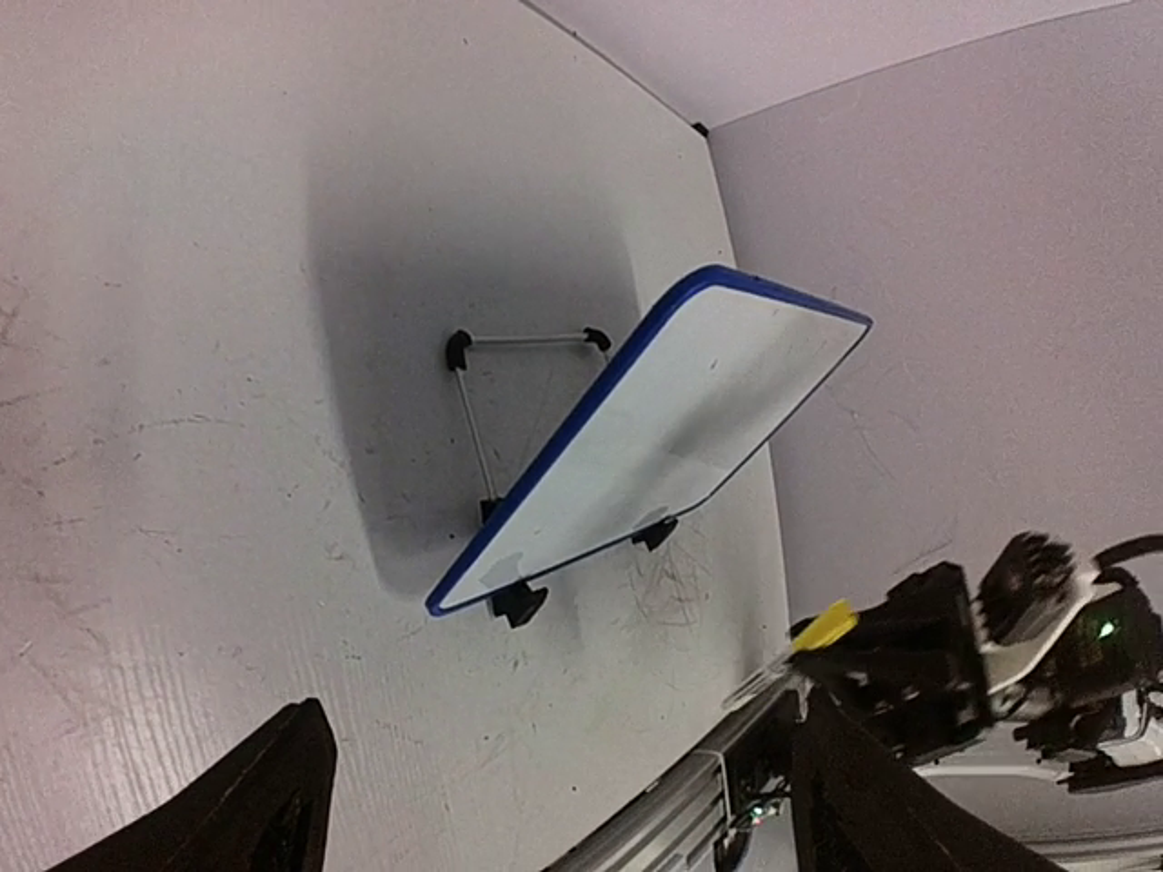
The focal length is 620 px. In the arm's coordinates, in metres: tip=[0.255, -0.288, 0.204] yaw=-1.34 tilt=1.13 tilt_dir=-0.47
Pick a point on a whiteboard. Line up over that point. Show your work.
Whiteboard: pixel (733, 349)
Spot straight below the gripper: (175, 643)
Error right in the image ~ 0.140 m
Error up in the image ~ 0.126 m
Image right, in the arm's axes = (cos(yaw), sin(yaw)) = (cos(-1.34), sin(-1.34)) = (0.229, -0.973)
Image up, in the arm's axes = (-sin(yaw), cos(yaw)) = (0.973, 0.229)
Move = error right * image right + error up * image up = 0.140 * (0.229, -0.973) + 0.126 * (0.973, 0.229) = (0.155, -0.107) m
Target = tip + move = (0.255, -0.288) + (0.155, -0.107) = (0.410, -0.395) m
Length of the move = sqrt(0.155**2 + (-0.107)**2) = 0.188 m
Lined up to begin with (within 0.02 m)? 0.188 >= 0.02, so no
